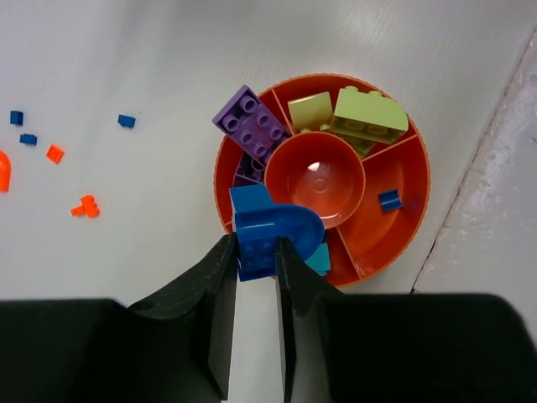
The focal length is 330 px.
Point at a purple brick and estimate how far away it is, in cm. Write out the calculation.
Location: (245, 119)
Edge pixels: (237, 143), (268, 109)
Size in pixels = √((268 - 237)² + (143 - 109)²) = 46 px
Physical size ≈ 3.1 cm
Depth = focal length · physical size / size in pixels = 330 · 3.1 / 46 = 22.2 cm
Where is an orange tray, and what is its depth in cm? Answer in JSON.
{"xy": [373, 237], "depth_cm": 28.1}
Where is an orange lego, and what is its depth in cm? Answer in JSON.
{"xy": [54, 153], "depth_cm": 37.2}
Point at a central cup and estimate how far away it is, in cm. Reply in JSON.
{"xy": [314, 171], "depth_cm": 26.8}
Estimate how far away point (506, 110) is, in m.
0.281
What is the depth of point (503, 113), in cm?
28.2
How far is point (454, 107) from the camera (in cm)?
29.0
